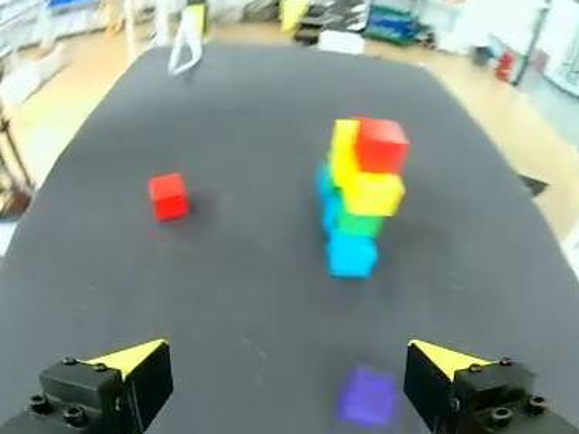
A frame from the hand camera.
Q1. If a plate must go to the left of both the yellow cube seen at (x=374, y=195) and the red cube seen at (x=169, y=195) in the image, which one must it go beside, the yellow cube seen at (x=374, y=195) or the red cube seen at (x=169, y=195)? Return JSON.
A1. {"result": "the red cube"}

Q2. If the blue cube seen at (x=354, y=254) shifted slightly right in the frame, would the horizontal distance between the blue cube seen at (x=354, y=254) and the red cube seen at (x=169, y=195) shrink? Return JSON.
A2. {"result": "no"}

Q3. Suppose a sound pulse were emitted from the camera. Which would it hit sooner, the purple cube seen at (x=368, y=396) or the red cube seen at (x=169, y=195)? Return JSON.
A3. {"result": "the purple cube"}

Q4. If the purple cube seen at (x=368, y=396) and the red cube seen at (x=169, y=195) were towed in a line straight toward the camera, would the red cube seen at (x=169, y=195) be in front? Return JSON.
A4. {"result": "no"}

